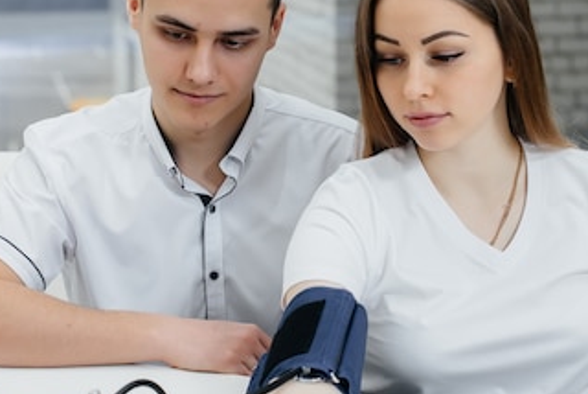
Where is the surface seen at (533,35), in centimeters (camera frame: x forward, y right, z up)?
(169, 29, 20)

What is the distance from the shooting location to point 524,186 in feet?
5.59

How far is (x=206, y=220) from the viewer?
6.59 feet

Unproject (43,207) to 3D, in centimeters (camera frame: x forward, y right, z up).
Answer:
(198, -36, -1)

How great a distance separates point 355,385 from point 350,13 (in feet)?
10.8

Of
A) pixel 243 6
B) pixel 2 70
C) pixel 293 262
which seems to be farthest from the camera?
pixel 2 70

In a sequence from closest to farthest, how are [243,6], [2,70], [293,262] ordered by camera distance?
1. [293,262]
2. [243,6]
3. [2,70]

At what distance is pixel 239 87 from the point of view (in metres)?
1.92

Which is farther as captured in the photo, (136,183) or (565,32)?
(565,32)

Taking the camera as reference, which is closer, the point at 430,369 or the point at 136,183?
the point at 430,369

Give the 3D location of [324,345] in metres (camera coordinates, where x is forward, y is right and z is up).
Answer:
(1.37, 0.03, -0.15)

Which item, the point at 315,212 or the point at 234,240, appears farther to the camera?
the point at 234,240

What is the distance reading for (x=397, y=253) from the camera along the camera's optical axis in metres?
1.63

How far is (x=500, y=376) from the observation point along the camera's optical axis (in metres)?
1.62

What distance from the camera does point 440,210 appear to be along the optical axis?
5.40 feet

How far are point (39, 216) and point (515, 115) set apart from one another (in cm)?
69

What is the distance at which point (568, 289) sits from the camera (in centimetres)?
164

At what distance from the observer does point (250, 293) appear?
6.71 feet

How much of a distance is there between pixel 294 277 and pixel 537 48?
439 mm

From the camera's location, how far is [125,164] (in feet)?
6.63

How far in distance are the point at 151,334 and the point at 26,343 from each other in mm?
159

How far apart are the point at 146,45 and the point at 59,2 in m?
2.44

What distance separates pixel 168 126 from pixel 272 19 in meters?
0.22
